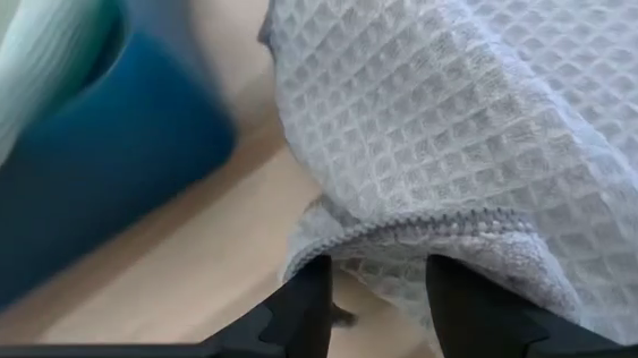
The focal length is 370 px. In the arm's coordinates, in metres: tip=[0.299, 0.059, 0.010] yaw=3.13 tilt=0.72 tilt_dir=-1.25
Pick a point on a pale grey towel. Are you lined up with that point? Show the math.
Pale grey towel: pixel (488, 147)
Going straight down, the gripper lands at: (379, 273)
Error right in the image: about 0.035 m
Error up in the image: about 0.031 m
Image right, in the arm's axes = (cos(yaw), sin(yaw)) = (cos(3.13), sin(3.13)) = (-1.000, 0.012)
Image up, in the arm's axes = (-sin(yaw), cos(yaw)) = (-0.012, -1.000)
Move = error right * image right + error up * image up = 0.035 * (-1.000, 0.012) + 0.031 * (-0.012, -1.000) = (-0.035, -0.031) m
New position = tip + move = (0.299, 0.059) + (-0.035, -0.031) = (0.264, 0.028) m
Distance to move = sqrt((-0.035)^2 + (-0.031)^2) = 0.047 m
Lined up (within 0.02 m)? 0.047 >= 0.02, so no
